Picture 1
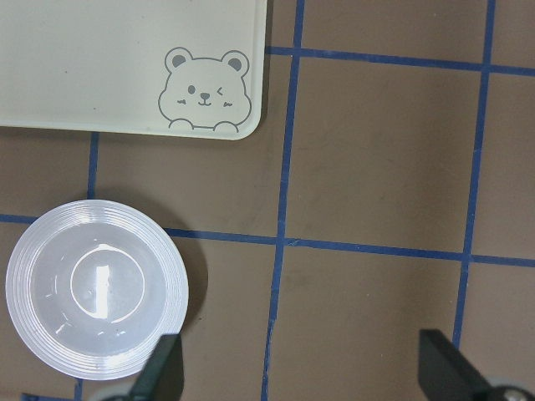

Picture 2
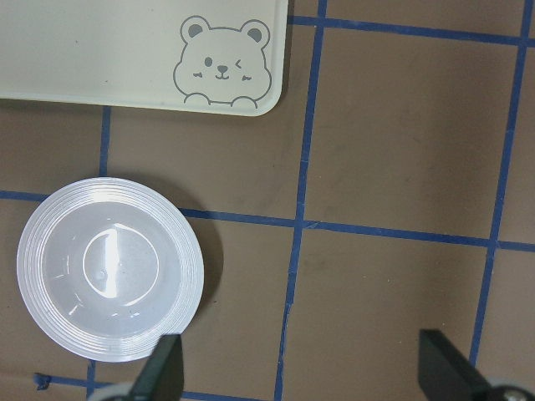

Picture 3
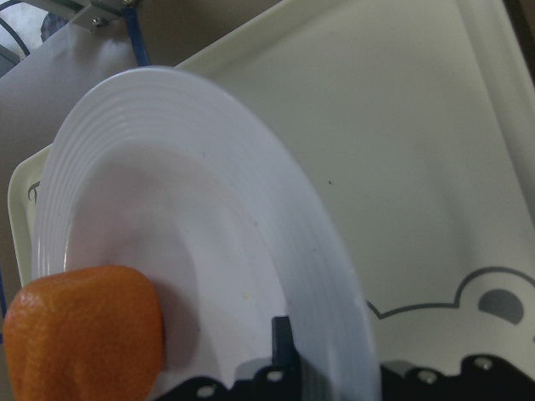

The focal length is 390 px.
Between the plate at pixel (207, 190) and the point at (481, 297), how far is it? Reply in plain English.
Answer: I get 12.6 centimetres.
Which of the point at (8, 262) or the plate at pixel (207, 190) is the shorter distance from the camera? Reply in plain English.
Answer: The plate at pixel (207, 190) sits closer.
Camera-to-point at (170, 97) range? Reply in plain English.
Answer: 15.1 centimetres, roughly.
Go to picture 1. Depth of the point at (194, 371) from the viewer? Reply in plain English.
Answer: Depth: 50.9 centimetres.
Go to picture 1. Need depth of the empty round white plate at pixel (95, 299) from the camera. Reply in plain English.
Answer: Approximately 49.9 centimetres.
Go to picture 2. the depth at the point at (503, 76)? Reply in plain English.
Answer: Roughly 45.3 centimetres.
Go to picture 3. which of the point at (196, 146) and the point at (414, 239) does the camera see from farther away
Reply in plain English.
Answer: The point at (414, 239) is farther.
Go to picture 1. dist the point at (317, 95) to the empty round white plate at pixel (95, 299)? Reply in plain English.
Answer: 38.4 centimetres
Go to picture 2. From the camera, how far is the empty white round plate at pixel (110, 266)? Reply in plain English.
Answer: Roughly 48.5 centimetres from the viewpoint.
